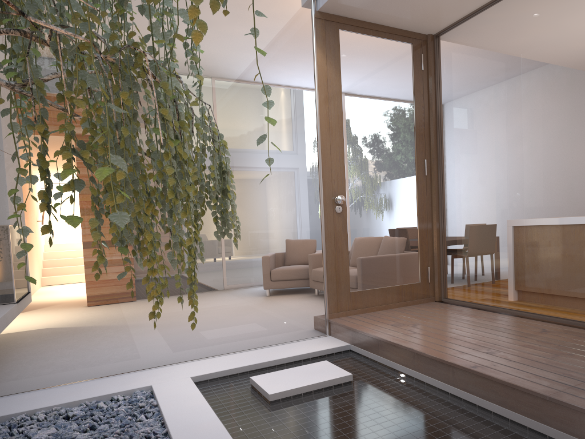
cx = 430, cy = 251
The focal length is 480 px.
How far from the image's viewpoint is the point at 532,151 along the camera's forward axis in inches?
139

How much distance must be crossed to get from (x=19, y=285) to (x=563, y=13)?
3.76 metres

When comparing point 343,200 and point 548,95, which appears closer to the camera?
point 548,95

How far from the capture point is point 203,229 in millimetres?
3387

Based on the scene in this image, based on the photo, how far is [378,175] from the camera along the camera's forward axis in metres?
4.17

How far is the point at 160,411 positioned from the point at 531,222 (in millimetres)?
2625

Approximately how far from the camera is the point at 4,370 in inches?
110

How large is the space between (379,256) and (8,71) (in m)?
2.91

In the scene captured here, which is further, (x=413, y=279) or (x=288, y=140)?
(x=413, y=279)

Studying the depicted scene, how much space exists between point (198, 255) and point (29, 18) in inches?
35.1

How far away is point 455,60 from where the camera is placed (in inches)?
165

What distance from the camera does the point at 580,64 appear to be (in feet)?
10.3

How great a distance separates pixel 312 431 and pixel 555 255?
2.02 m

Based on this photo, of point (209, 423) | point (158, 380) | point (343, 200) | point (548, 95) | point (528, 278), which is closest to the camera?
point (209, 423)

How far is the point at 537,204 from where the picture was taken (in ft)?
11.5

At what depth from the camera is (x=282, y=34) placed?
12.0 feet

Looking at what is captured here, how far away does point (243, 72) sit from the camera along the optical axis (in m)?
3.50

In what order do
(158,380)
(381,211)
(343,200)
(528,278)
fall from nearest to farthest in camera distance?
(158,380) → (528,278) → (343,200) → (381,211)

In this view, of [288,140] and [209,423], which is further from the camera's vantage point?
[288,140]

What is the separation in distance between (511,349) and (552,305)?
0.82 m

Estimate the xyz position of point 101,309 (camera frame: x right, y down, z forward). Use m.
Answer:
(-2.07, 0.37, 3.06)

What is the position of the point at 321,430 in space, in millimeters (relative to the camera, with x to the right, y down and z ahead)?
(-481, 834, 2243)

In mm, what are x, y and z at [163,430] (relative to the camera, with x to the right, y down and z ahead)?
(-1249, 854, 2296)
